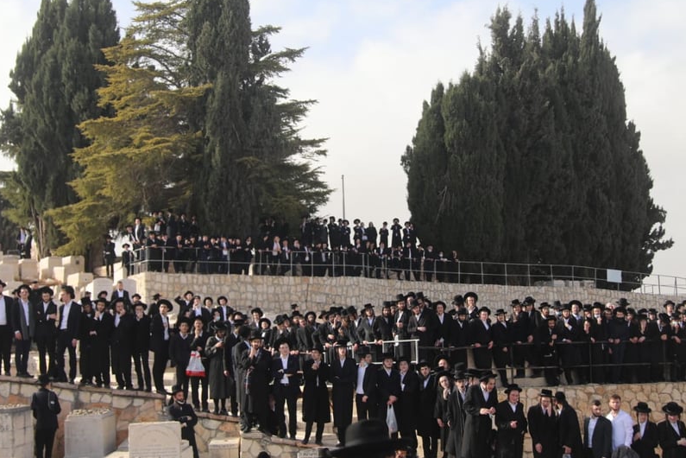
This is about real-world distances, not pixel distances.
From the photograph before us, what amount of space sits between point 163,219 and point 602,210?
15.1 meters

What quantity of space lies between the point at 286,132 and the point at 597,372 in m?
12.7

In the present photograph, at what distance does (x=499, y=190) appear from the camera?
29.4 m

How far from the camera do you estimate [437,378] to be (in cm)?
1326

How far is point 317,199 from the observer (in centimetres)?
2699

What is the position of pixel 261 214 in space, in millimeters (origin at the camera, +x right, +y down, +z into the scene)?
(-2164, -378, 26133)

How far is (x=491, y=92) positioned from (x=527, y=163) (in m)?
2.50

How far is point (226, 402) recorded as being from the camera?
15669mm

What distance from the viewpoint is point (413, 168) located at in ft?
98.2

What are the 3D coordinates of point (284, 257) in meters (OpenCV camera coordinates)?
(-1.39, 0.66, 23.42)

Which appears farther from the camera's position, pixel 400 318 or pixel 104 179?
pixel 104 179

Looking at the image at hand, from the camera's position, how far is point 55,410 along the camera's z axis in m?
13.0

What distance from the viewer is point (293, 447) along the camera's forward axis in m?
13.0

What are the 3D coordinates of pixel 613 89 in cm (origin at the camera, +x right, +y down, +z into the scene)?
(950, -490, 3468)

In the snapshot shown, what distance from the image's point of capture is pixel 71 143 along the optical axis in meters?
30.6

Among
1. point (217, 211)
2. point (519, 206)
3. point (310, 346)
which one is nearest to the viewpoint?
point (310, 346)

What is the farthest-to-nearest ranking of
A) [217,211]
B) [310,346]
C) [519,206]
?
[519,206], [217,211], [310,346]

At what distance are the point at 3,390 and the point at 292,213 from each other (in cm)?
1275

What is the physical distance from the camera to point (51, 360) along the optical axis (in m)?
14.7

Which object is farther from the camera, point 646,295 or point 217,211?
point 646,295

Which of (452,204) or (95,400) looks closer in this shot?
(95,400)

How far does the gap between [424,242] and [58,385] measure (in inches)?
640

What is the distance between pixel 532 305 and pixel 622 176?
58.8ft
